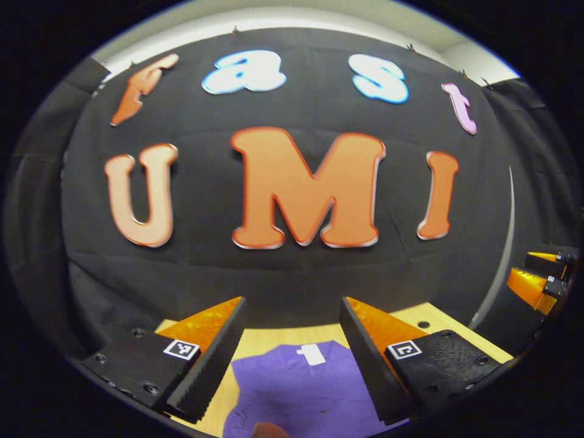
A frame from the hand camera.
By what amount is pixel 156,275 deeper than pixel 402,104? approximately 2.8 in
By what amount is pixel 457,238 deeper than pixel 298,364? approximately 4.9 in
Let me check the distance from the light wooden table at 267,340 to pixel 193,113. approximately 30.7 in
